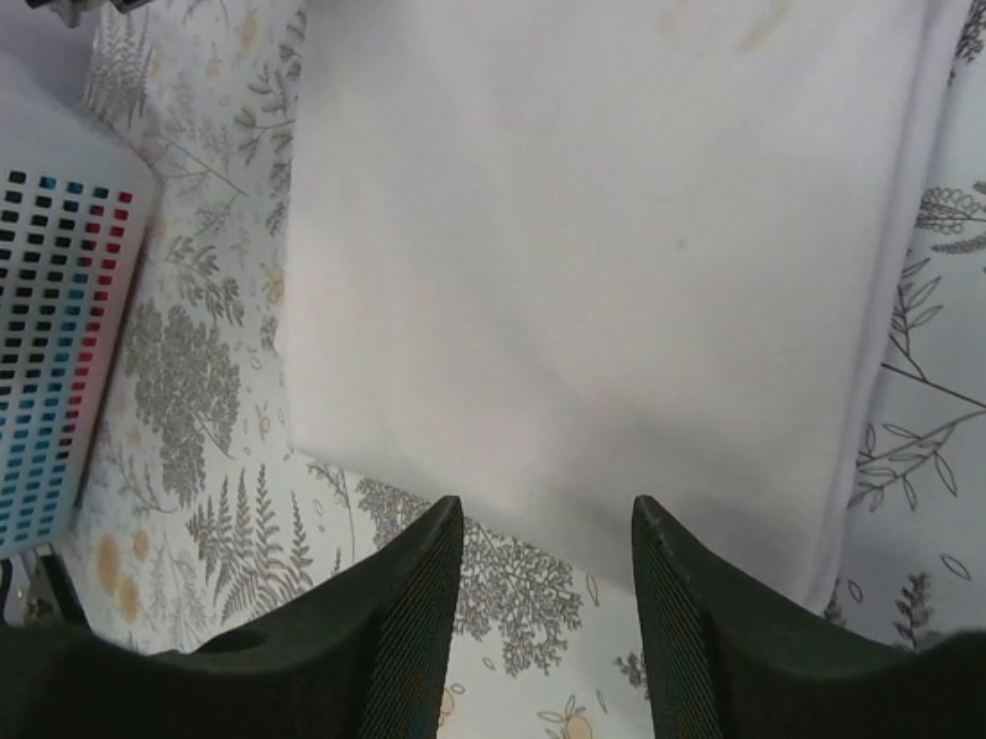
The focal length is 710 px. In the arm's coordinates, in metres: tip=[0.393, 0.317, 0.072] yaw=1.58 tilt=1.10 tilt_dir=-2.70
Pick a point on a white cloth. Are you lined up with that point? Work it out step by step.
White cloth: pixel (600, 220)
Where the gripper would land if lowered vertically: (684, 502)
Gap right in the picture: about -0.009 m
Gap up in the picture: about 0.074 m
Picture right, in the arm's axes = (cos(yaw), sin(yaw)) = (cos(1.58), sin(1.58)) = (-0.009, 1.000)
Picture up, in the arm's axes = (-sin(yaw), cos(yaw)) = (-1.000, -0.009)
Move = gap right * picture right + gap up * picture up = -0.009 * (-0.009, 1.000) + 0.074 * (-1.000, -0.009) = (-0.074, -0.010) m
Goal = tip + move = (0.393, 0.317) + (-0.074, -0.010) = (0.319, 0.307) m
Length of the move = sqrt((-0.074)^2 + (-0.010)^2) = 0.075 m
Lined up (within 0.02 m)? 0.075 >= 0.02, so no
